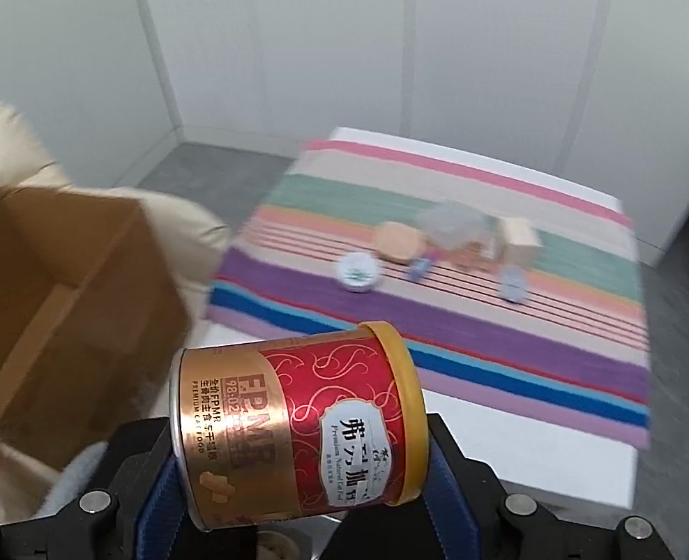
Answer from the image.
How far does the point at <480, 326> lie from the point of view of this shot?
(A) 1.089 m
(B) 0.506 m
B

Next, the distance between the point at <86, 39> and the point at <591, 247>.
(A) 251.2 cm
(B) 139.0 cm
B

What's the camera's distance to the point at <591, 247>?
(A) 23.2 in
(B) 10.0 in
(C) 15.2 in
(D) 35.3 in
A

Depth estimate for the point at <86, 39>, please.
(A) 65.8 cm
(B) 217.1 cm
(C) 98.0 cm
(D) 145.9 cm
C

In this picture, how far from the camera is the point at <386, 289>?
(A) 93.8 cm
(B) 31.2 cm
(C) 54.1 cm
C

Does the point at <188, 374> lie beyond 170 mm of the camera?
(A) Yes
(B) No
B

